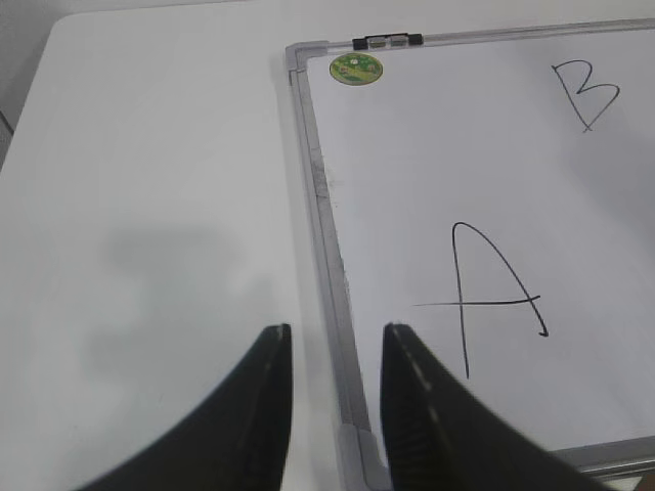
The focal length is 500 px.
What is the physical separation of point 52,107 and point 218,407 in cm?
50.5

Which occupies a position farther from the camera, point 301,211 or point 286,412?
point 301,211

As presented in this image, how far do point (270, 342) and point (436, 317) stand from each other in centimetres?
26.0

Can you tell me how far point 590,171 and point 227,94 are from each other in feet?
1.125

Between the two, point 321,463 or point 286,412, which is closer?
point 286,412

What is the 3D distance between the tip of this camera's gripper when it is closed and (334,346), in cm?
21.8

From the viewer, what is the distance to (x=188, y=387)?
31.8cm

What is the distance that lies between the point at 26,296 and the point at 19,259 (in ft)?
0.120

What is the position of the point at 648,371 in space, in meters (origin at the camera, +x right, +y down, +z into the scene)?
(0.203, 0.091, 0.322)

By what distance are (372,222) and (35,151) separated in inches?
12.20

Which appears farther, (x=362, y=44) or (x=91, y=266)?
(x=362, y=44)

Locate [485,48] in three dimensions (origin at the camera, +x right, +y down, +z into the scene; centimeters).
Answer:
(17.2, -19.6, 55.1)

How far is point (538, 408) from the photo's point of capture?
307 millimetres

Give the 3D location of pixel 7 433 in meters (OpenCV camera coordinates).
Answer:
(-0.190, 0.121, 0.301)

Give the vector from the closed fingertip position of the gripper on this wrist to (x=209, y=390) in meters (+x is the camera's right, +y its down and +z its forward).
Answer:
(-0.077, 0.070, 0.197)

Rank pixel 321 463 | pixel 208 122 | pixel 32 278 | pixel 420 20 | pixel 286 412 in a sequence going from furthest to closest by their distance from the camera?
pixel 420 20
pixel 208 122
pixel 32 278
pixel 321 463
pixel 286 412

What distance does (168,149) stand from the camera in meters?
0.457

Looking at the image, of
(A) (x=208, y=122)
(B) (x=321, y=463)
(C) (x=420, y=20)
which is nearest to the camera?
(B) (x=321, y=463)

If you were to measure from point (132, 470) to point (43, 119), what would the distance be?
50.6cm

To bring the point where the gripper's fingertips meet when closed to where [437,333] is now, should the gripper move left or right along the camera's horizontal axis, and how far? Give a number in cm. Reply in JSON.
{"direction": "right", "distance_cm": 7.2}

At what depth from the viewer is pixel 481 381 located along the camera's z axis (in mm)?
319

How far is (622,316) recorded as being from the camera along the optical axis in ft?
1.136

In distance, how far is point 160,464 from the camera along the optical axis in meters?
0.066

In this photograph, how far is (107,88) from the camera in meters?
0.514

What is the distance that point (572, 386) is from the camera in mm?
316

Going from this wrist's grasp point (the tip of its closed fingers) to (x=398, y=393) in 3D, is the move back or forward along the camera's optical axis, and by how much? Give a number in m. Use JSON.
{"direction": "back", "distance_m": 0.024}

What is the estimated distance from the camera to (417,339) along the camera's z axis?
0.346 ft
